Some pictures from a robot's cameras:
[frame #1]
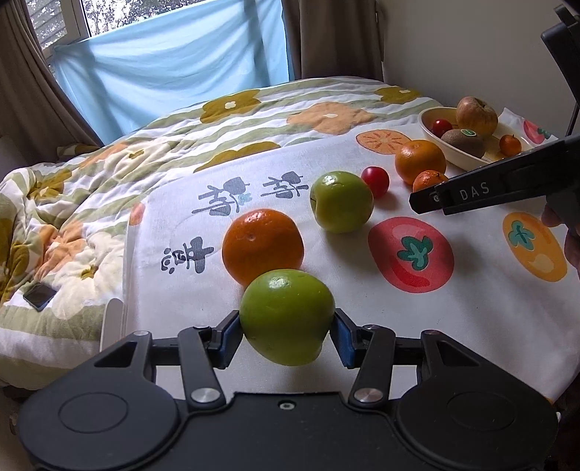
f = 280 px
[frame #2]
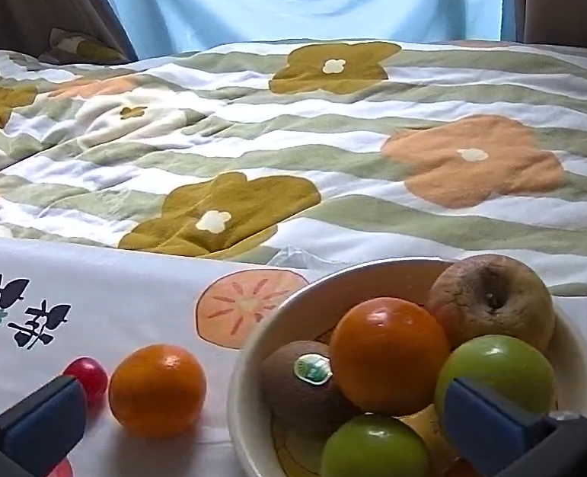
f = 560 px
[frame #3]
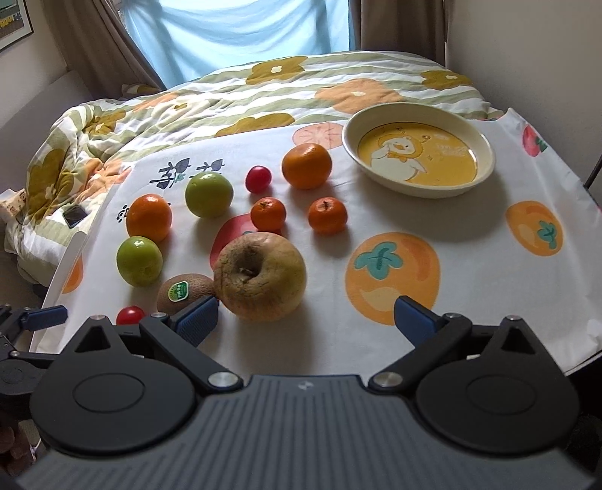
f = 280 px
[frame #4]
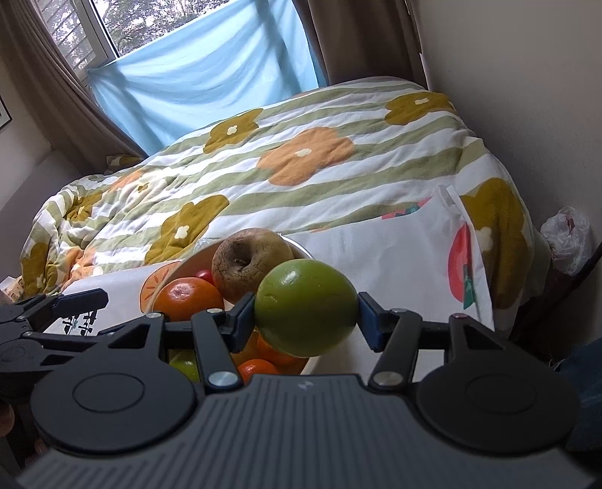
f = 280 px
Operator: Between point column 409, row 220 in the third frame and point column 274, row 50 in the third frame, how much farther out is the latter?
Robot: 1.107 meters, approximately.
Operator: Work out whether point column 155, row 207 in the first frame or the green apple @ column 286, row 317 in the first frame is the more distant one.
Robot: Point column 155, row 207 in the first frame is more distant.
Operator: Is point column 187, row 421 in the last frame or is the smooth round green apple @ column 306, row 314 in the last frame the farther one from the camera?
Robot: The smooth round green apple @ column 306, row 314 in the last frame, by depth.
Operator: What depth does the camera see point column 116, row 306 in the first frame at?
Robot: The depth is 0.180 meters.
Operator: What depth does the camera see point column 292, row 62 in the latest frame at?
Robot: Approximately 1.295 meters.
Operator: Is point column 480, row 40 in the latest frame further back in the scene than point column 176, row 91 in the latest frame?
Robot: no
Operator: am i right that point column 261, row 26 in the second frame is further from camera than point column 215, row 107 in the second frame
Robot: yes
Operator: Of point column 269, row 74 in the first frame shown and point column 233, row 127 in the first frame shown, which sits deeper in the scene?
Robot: Point column 269, row 74 in the first frame shown is deeper.
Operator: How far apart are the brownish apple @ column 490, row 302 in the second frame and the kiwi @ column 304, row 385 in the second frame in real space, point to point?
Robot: 0.107 meters or so.
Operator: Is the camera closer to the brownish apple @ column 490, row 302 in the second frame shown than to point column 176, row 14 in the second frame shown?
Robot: yes
